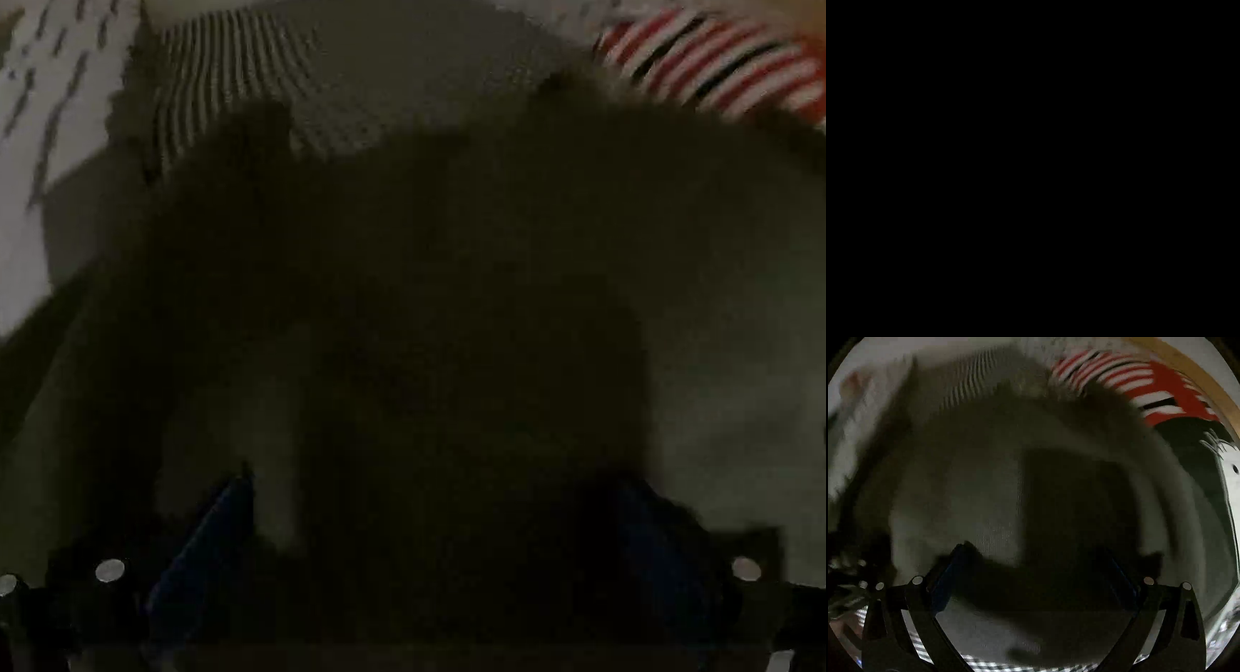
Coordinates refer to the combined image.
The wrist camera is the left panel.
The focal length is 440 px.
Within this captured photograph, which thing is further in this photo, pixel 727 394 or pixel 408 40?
pixel 408 40

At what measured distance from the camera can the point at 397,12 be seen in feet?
1.77

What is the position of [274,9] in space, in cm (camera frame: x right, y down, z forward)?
(-24.2, -56.0, 58.0)

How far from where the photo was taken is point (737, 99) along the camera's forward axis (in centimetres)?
31.8

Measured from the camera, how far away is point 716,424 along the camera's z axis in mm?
110

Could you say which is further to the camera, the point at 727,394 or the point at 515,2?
the point at 515,2

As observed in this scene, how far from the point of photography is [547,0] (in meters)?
0.49

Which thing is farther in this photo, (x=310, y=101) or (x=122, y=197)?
(x=310, y=101)

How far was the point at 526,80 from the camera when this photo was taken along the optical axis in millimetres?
388

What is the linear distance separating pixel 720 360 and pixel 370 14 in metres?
0.66

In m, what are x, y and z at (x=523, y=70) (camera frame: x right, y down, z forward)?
(0.115, -0.286, 0.404)

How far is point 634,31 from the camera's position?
39.0 cm

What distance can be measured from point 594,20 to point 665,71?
0.14 metres

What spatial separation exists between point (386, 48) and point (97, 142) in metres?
0.36

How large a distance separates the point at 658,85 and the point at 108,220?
1.688 ft

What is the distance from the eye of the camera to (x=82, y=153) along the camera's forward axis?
0.21 metres

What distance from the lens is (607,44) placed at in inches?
16.39
